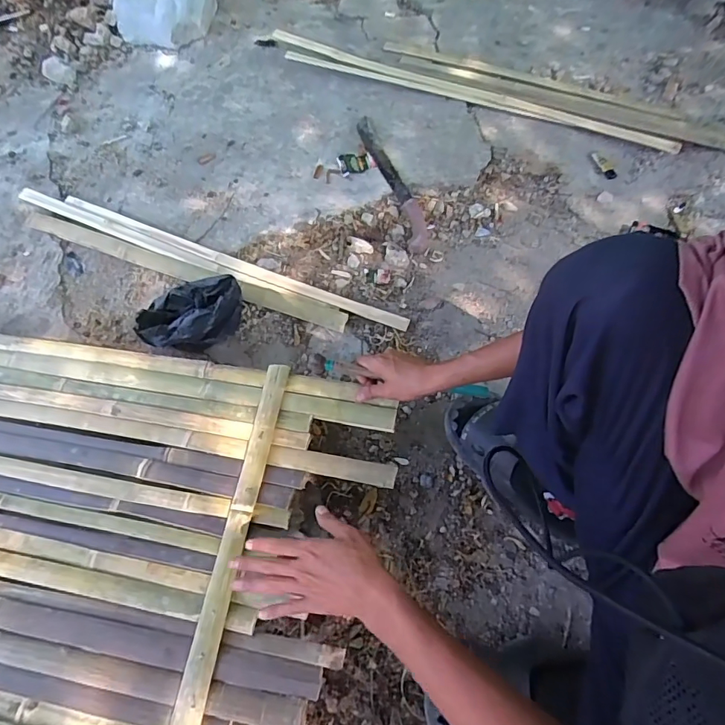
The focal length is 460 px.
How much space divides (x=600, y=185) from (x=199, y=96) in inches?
41.64

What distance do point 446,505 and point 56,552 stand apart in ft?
1.932

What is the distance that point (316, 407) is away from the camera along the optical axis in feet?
2.366

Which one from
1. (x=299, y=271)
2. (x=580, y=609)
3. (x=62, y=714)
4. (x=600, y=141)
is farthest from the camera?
(x=600, y=141)

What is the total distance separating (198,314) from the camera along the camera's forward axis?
0.778 meters

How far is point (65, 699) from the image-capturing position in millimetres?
561

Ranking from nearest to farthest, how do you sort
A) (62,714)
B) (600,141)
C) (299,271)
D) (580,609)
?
(62,714), (580,609), (299,271), (600,141)

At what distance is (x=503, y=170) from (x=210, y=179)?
694mm

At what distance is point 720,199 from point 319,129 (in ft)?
3.070

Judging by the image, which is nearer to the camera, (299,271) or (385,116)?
(299,271)

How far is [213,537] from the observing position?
64.2 centimetres

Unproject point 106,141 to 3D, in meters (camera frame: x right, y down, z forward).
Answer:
(-0.668, -0.577, 1.185)

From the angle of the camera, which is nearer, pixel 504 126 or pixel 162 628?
pixel 162 628

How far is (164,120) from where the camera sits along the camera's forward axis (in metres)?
1.213

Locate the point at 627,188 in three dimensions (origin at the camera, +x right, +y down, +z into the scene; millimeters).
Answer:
(614, -404, 1057)

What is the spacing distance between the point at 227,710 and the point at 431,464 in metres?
0.437

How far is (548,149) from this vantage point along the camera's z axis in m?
1.075

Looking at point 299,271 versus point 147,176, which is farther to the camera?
point 147,176

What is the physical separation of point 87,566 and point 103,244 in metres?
0.681

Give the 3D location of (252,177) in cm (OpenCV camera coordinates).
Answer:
(-25.9, -43.7, 107.5)

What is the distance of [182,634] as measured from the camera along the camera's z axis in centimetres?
58.5

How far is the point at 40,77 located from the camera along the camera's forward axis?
1.298 m

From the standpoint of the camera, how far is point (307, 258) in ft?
3.222
